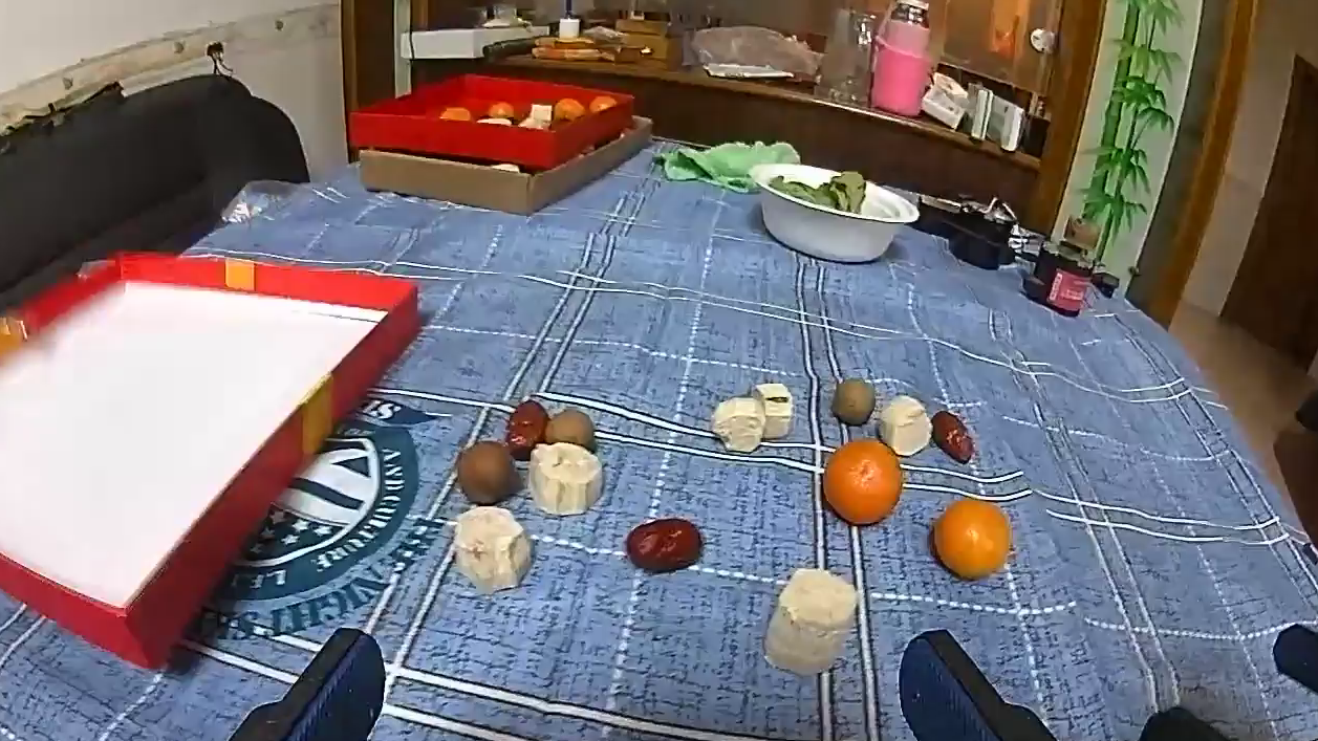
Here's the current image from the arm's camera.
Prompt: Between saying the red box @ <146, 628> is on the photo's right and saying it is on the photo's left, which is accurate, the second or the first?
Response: the second

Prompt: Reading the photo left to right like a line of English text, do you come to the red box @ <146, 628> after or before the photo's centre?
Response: before

